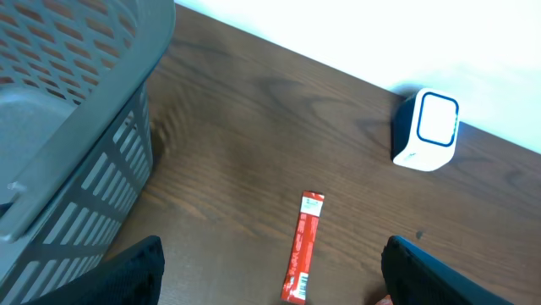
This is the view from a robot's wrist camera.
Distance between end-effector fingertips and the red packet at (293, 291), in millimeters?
325 millimeters.
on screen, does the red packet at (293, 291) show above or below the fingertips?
Below.
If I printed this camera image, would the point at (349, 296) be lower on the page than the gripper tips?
Yes.
